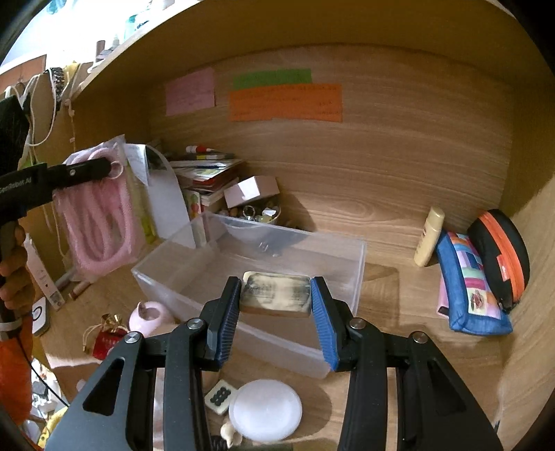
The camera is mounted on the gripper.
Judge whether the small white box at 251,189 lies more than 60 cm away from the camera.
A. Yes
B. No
B. No
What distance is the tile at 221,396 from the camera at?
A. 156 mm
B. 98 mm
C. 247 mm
A. 156 mm
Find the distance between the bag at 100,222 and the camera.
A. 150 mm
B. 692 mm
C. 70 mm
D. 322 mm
A. 150 mm
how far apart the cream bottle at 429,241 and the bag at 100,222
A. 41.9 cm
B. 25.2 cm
A. 41.9 cm
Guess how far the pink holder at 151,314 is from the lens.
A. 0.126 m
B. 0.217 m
B. 0.217 m
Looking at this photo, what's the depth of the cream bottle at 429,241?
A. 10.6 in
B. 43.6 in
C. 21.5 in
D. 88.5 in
A. 10.6 in
